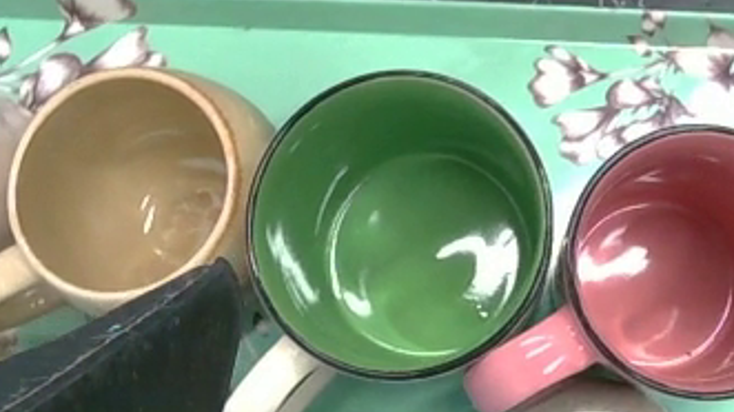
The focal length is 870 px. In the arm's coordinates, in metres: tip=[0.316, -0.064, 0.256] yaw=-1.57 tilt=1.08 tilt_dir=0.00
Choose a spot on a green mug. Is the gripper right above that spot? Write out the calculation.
Green mug: pixel (400, 198)
Spot straight below the gripper: (495, 327)
Error right in the image ≈ -0.043 m
Error up in the image ≈ 0.061 m
Image right, in the arm's axes = (cos(yaw), sin(yaw)) = (cos(-1.57), sin(-1.57)) = (0.001, -1.000)
Image up, in the arm's axes = (-sin(yaw), cos(yaw)) = (1.000, 0.001)
Move = error right × image right + error up × image up = -0.043 × (0.001, -1.000) + 0.061 × (1.000, 0.001) = (0.061, 0.043) m
Target = tip + move = (0.316, -0.064) + (0.061, 0.043) = (0.377, -0.021) m
Length of the move = √(0.061² + 0.043²) = 0.075 m
Lined up (within 0.02 m)? 0.075 ≥ 0.02, so no
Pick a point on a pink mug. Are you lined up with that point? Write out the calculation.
Pink mug: pixel (697, 213)
Spot straight below the gripper: (495, 327)
Error right in the image ≈ 0.083 m
Error up in the image ≈ 0.052 m
Image right, in the arm's axes = (cos(yaw), sin(yaw)) = (cos(-1.57), sin(-1.57)) = (0.001, -1.000)
Image up, in the arm's axes = (-sin(yaw), cos(yaw)) = (1.000, 0.001)
Move = error right × image right + error up × image up = 0.083 × (0.001, -1.000) + 0.052 × (1.000, 0.001) = (0.052, -0.083) m
Target = tip + move = (0.316, -0.064) + (0.052, -0.083) = (0.368, -0.147) m
Length of the move = √(0.052² + (-0.083)²) = 0.098 m
Lined up (within 0.02 m)? 0.098 ≥ 0.02, so no
